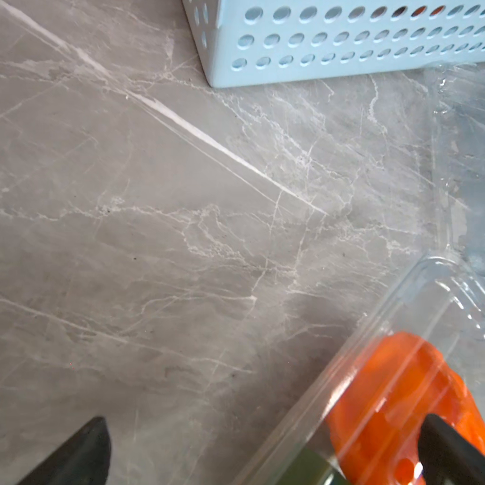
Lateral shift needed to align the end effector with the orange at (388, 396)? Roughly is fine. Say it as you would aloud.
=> five centimetres right
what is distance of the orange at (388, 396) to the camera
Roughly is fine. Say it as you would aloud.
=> fourteen centimetres
